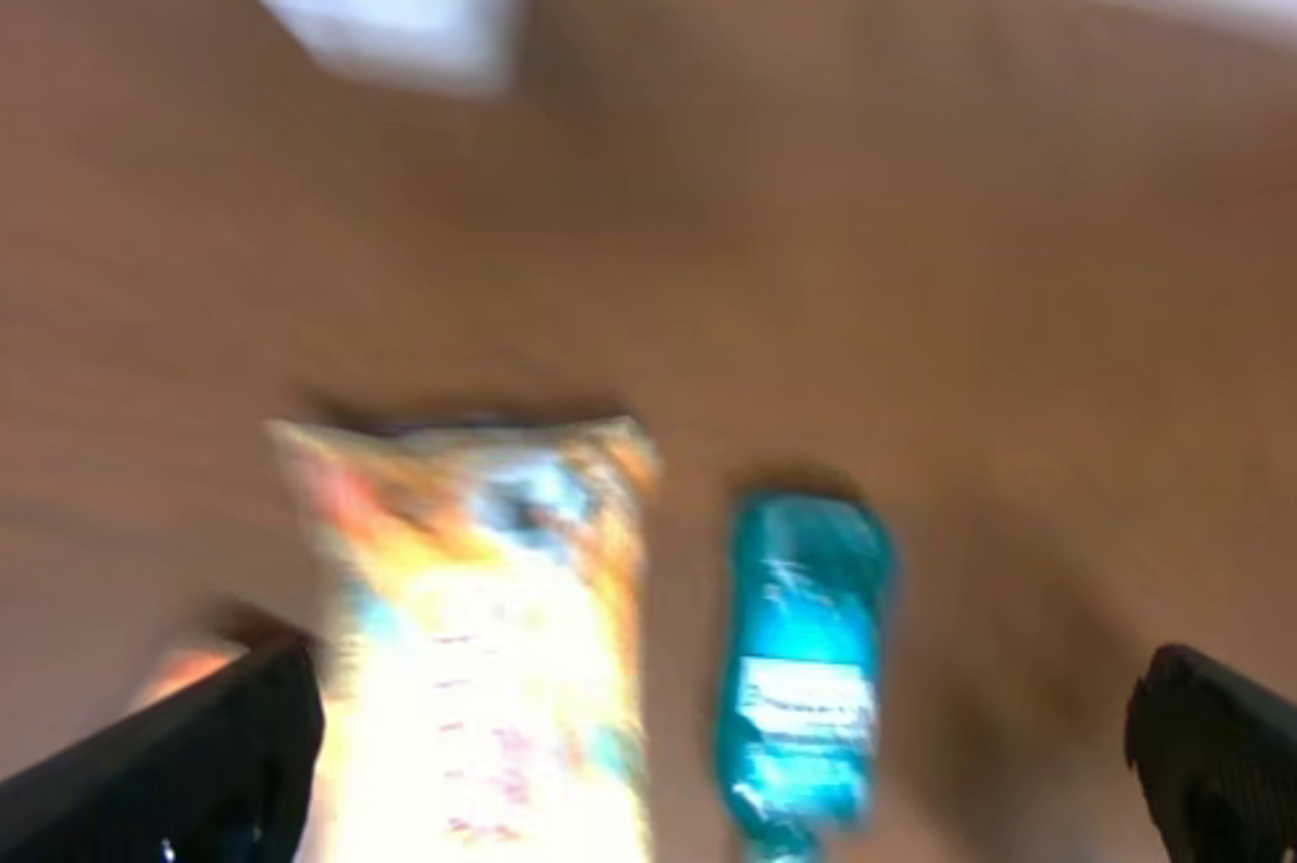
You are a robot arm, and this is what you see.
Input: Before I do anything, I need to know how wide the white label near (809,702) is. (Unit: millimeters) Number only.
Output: 31
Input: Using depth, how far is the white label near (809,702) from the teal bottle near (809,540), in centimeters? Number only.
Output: 7.0
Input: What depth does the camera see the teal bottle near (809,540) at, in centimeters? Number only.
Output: 38.4
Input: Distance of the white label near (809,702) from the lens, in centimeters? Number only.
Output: 36.7
